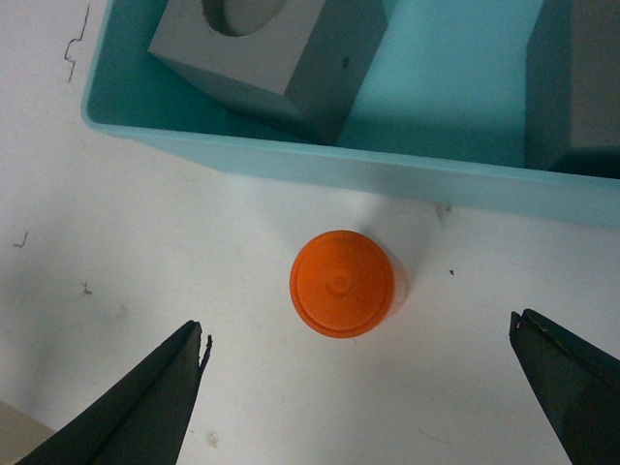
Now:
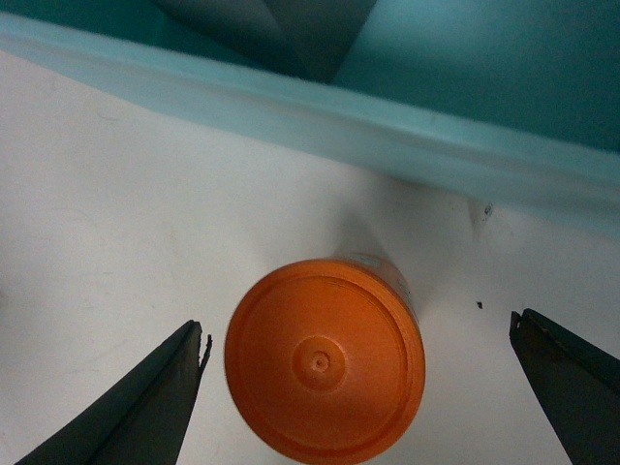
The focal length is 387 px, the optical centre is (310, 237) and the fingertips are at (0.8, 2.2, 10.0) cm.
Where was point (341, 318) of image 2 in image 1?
[348, 258]
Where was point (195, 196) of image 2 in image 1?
[254, 224]
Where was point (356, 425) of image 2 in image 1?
[360, 313]
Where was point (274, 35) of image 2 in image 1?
[296, 117]
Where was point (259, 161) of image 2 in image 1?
[294, 195]
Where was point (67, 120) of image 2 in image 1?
[164, 184]
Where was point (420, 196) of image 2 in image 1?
[403, 205]
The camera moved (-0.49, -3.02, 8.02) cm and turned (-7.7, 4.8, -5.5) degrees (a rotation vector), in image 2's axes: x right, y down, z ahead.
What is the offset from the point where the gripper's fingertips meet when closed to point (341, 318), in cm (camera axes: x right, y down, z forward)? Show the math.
In image 1: (348, 258)
Lens distortion: small
Without the rotation = (348, 258) rotated by (7.7, -4.8, 5.5) degrees = (316, 208)
Disparity in y = 208 - 318 = -110 px
Pixels from centre = 208 - 237 = -29 px
Depth = (focal length * move down - pixels from centre * move ahead) / disparity = (387 * (-3.02) - (-29) * 8.02) / (-110) = (-1168.74 - (-232.58)) / (-110) = -936.16 / (-110) = 8.5 cm
Right of the camera = (x - centre x) * depth / focal length = (341 - 310) * 8.5 / 387 = 0.7 cm
Down from the camera = (y - centre y) * depth / focal length = (318 - 237) * 8.5 / 387 = 1.8 cm
From the fingertips = (right, down, depth) - fingertips = (0.7, 1.8, 8.5) - (0.8, 2.2, 10.0) = (-0.1, -0.4, -1.5) cm
Is that point where the fingertips would close? maybe
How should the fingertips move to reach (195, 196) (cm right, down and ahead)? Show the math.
In image 1: (254, 224)
Lens distortion: small
Without the rotation = (254, 224) rotated by (7.7, -4.8, 5.5) degrees = (223, 164)
Disparity in y = 164 - 196 = -32 px
Pixels from centre = 164 - 237 = -73 px
Depth = (focal length * move down - pixels from centre * move ahead) / disparity = (387 * (-3.02) - (-73) * 8.02) / (-32) = (-1168.74 - (-585.46)) / (-32) = -583.28 / (-32) = 18.2 cm
Right of the camera = (x - centre x) * depth / focal length = (195 - 310) * 18.2 / 387 = -5.4 cm
Down from the camera = (y - centre y) * depth / focal length = (196 - 237) * 18.2 / 387 = -1.9 cm
From the fingertips = (right, down, depth) - fingertips = (-5.4, -1.9, 18.2) - (0.8, 2.2, 10.0) = (-6.2, -4.1, 8.2) cm
Is that point where the fingertips would close? no
